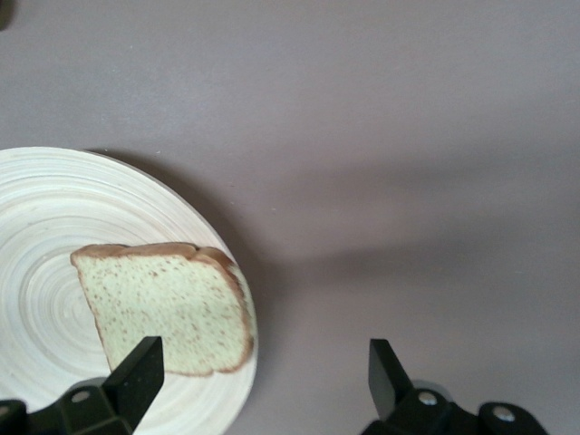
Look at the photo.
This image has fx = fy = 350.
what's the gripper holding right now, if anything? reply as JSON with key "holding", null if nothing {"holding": null}
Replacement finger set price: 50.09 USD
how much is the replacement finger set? 50.09 USD
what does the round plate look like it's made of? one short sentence It looks like pale wood or bamboo with a ringed finish.
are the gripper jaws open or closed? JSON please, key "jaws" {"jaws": "open"}
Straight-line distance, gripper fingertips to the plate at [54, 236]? 215 mm.
